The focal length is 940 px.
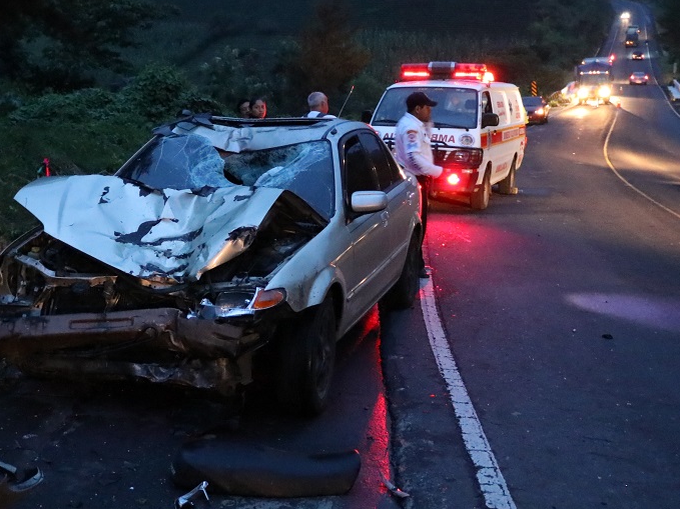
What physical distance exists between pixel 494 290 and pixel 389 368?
3.02 meters

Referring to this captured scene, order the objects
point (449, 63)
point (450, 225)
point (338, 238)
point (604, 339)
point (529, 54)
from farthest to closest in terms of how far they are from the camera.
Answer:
1. point (529, 54)
2. point (449, 63)
3. point (450, 225)
4. point (604, 339)
5. point (338, 238)

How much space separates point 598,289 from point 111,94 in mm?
14617

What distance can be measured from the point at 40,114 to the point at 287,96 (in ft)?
54.5

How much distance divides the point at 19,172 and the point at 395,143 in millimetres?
5117

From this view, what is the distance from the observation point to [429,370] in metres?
6.96

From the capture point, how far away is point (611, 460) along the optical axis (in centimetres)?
545

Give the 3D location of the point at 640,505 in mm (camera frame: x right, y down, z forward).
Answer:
(1479, 1246, 4893)

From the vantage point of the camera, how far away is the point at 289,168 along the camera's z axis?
6.82m

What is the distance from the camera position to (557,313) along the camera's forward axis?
8.87 meters

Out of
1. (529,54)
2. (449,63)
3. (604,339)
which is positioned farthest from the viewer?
(529,54)

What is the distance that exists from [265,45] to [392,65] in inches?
329

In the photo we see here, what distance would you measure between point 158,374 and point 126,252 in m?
0.77

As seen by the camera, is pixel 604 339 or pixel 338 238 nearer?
pixel 338 238

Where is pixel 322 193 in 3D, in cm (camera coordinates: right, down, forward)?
(-12, -42, 651)

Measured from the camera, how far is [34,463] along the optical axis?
4.87 meters

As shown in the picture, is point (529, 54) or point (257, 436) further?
point (529, 54)

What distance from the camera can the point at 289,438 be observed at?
5429mm

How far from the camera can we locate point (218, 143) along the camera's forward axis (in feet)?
23.5

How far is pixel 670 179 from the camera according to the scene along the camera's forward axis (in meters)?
24.0

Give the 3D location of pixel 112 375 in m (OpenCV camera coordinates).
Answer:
(-1.28, 0.68, 5.23)

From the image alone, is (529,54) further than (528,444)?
Yes

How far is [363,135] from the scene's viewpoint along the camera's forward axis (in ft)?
25.6
